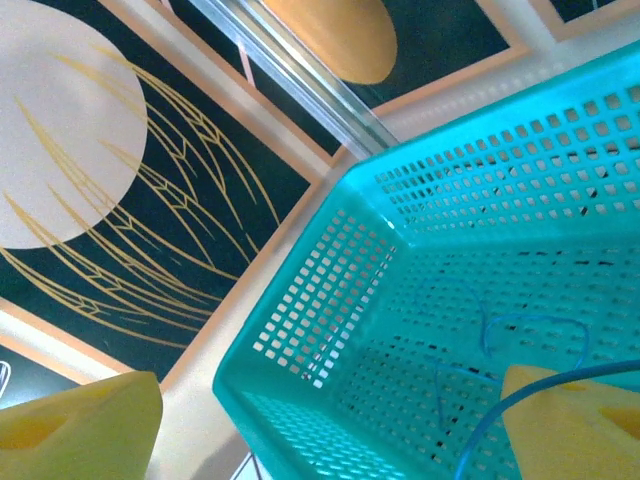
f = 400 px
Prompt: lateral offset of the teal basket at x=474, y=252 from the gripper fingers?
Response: For the teal basket at x=474, y=252: 13.3 cm right.

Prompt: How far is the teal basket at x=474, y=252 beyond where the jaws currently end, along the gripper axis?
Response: Around 23.9 cm to go.

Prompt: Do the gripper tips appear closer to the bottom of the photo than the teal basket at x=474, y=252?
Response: Yes.

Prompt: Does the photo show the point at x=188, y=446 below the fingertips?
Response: Yes.

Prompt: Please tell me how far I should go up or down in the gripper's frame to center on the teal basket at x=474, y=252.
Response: It's 8.9 cm down in the gripper's frame.

